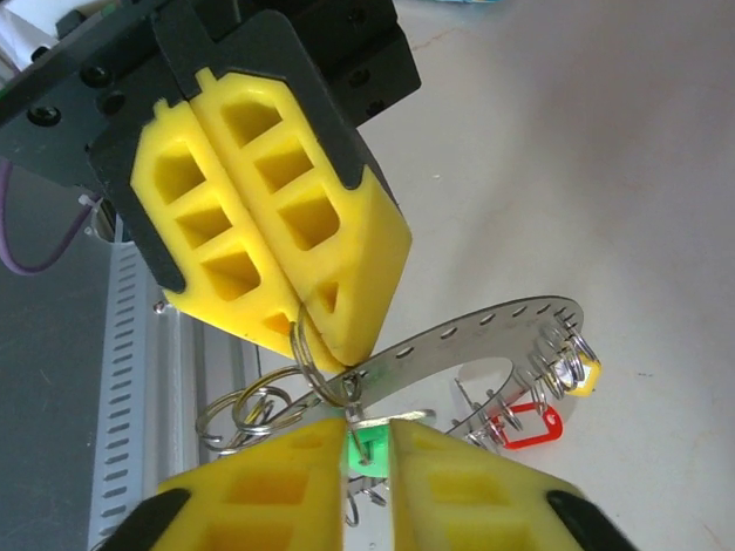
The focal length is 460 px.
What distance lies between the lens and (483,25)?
43.3 cm

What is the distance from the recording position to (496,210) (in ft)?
1.094

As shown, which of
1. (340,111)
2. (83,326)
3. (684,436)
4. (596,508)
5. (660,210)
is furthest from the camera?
(83,326)

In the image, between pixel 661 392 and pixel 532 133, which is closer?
pixel 661 392

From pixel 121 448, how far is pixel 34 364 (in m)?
0.128

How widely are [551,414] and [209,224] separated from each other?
231 mm

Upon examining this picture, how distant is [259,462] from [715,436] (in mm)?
261

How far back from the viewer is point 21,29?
275 millimetres

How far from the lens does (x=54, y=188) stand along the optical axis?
48.3 centimetres

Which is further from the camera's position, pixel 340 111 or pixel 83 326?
pixel 83 326

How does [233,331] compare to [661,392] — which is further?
[661,392]

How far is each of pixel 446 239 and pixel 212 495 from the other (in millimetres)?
287

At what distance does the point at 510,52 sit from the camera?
40.7 cm

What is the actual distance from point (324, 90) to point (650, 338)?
25.7 centimetres

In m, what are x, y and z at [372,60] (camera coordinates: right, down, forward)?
(0.001, -0.062, 0.132)

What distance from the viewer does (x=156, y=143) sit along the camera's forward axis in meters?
0.095

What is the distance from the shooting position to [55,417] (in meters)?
0.346

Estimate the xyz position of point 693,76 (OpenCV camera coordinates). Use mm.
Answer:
(244, -149, 344)

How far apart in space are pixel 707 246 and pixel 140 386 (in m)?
0.396

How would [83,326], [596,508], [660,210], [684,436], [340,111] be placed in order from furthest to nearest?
1. [83,326]
2. [660,210]
3. [684,436]
4. [340,111]
5. [596,508]

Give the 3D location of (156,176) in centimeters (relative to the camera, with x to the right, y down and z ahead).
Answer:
(-4.4, -2.1, 9.6)

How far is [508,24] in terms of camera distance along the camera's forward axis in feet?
1.393

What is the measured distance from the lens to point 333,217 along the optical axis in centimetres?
9.7
